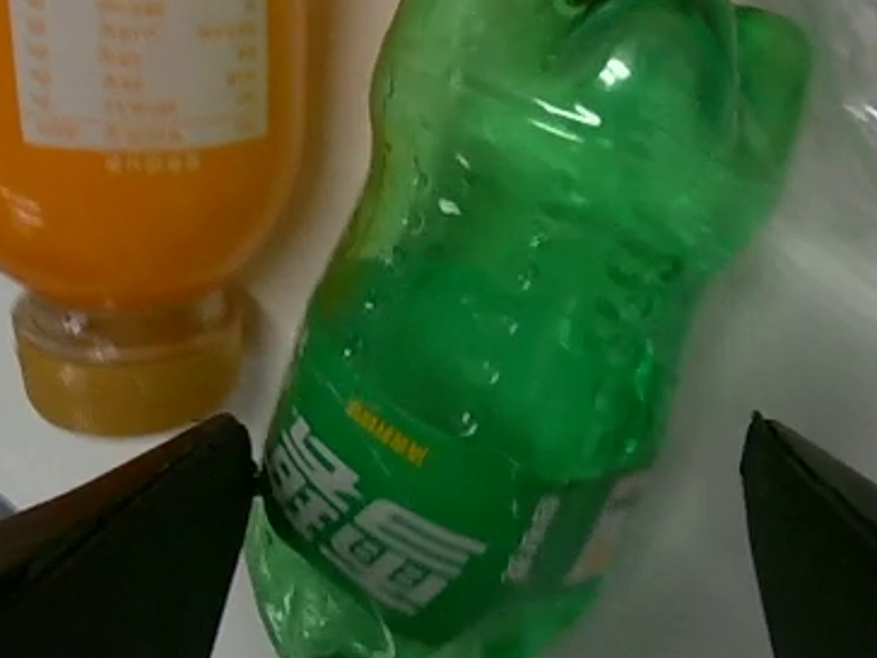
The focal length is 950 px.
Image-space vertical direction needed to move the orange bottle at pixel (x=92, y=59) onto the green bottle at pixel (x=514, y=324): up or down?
down

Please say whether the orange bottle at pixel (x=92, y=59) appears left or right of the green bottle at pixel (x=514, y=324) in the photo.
left

